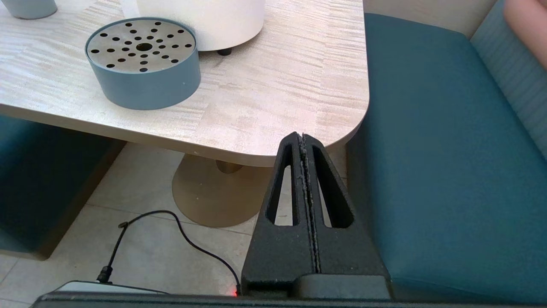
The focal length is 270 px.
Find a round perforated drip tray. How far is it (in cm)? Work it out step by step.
Pixel: (137, 46)
Opposite edges: (87, 46), (195, 46)
Size in the image = 195 − 87 = 108 px
Physical size ≈ 11.7 cm
Distance = focal length × physical size / size in the image = 270 × 11.7 / 108 = 29.2 cm
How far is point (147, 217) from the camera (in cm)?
96.4
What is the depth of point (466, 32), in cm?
138.5
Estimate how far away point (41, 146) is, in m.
0.715
